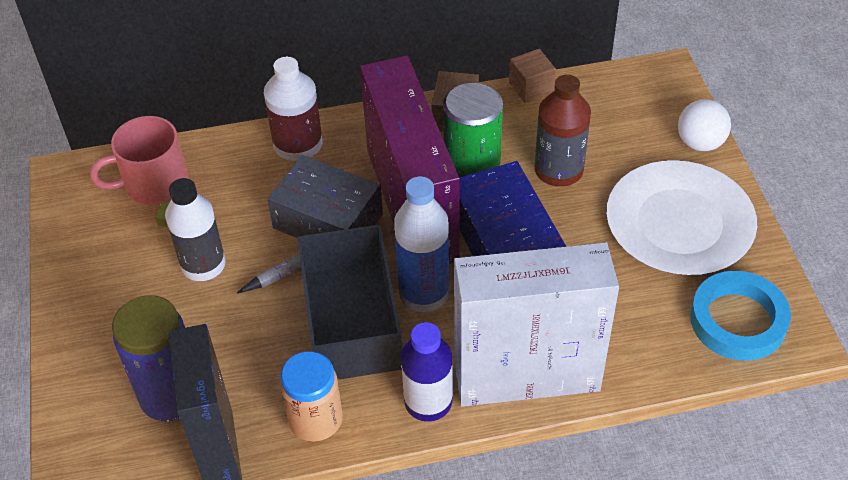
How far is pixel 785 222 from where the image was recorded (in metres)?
2.38

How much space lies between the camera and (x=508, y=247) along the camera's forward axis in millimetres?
1365

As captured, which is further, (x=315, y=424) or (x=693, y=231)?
(x=693, y=231)

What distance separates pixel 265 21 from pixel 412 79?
503 millimetres

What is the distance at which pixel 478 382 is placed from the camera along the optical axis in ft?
4.15

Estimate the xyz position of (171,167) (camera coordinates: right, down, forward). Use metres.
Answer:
(-0.315, -0.091, 1.466)

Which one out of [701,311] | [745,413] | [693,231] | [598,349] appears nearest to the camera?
[598,349]

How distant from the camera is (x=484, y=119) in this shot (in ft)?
4.68

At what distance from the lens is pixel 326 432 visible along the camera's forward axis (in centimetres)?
126.6

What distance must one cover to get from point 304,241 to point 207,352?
25.9 cm

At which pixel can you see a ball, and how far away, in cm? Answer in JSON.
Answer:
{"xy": [704, 125], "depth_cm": 148.4}

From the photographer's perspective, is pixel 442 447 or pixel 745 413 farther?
pixel 745 413

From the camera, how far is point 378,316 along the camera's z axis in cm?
137.8

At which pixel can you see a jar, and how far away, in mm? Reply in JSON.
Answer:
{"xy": [148, 352], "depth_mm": 1192}

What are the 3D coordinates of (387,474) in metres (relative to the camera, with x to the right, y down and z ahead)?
(-0.064, 0.409, 2.046)

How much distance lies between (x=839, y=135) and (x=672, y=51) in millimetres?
1026

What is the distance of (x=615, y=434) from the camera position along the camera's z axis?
6.837 feet

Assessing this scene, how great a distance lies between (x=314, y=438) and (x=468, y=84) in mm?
485

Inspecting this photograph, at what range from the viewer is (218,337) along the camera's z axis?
1.37 metres
